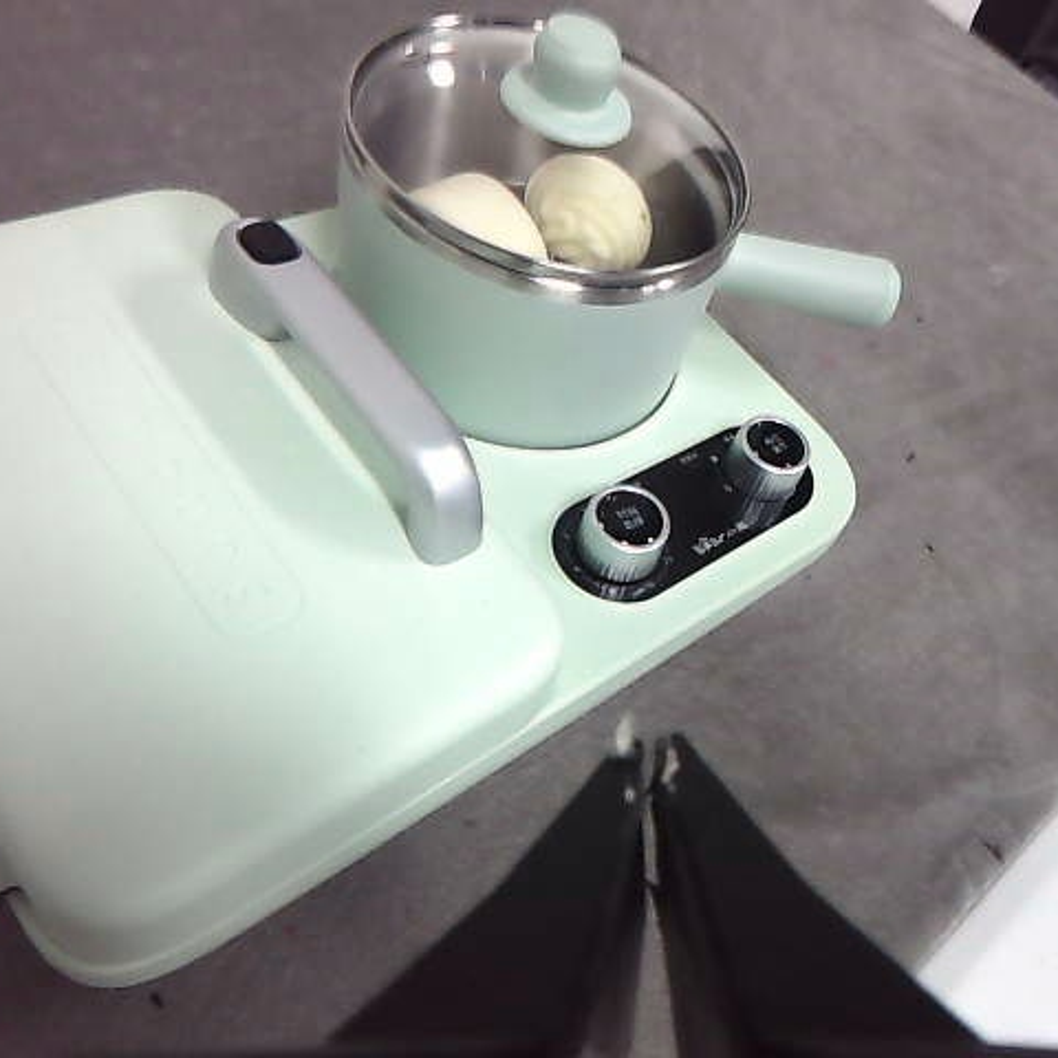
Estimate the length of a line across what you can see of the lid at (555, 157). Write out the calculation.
Real size ≈ 15.9 cm
Opposite edges: (347, 157), (737, 157)
Size in the image = 737 - 347 = 390 px
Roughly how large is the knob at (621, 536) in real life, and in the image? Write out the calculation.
Real size ≈ 3.8 cm
Opposite edges: (609, 581), (636, 488)
Size in the image = √((636 - 609)² + (581 - 488)²) = 97 px
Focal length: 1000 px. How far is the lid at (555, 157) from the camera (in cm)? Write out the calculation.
Depth = focal length × real size / size in the image = 1000 × 15.9 / 390 = 40.8 cm
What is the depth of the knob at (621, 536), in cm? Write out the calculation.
Depth = focal length × real size / size in the image = 1000 × 3.8 / 97 = 39.2 cm
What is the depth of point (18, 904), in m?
0.269
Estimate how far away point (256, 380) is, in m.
0.350
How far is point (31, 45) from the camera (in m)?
0.554
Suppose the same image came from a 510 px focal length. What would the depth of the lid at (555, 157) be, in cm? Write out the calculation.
Depth = focal length × real size / size in the image = 510 × 15.9 / 390 = 20.8 cm
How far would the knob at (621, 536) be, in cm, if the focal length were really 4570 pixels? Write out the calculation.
Depth = focal length × real size / size in the image = 4570 × 3.8 / 97 = 179.0 cm
